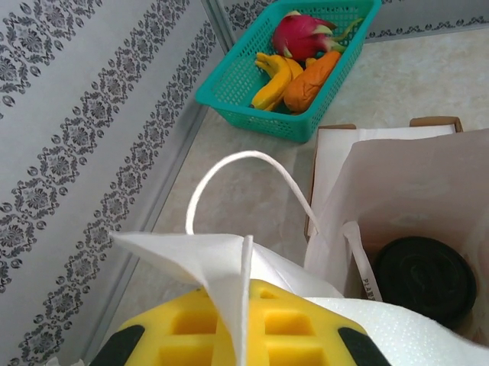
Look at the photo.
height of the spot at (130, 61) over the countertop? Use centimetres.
20.6
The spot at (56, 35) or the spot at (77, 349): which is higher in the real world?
spot at (56, 35)
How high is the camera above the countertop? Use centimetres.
44.9
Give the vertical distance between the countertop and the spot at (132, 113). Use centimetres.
14.3
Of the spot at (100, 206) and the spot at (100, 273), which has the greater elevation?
spot at (100, 206)
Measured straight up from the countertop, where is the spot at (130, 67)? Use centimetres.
20.0
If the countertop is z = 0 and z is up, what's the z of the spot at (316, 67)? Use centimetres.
9.1
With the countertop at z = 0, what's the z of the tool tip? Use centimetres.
35.8
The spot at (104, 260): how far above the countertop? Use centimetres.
3.9
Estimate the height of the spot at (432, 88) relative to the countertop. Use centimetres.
0.0
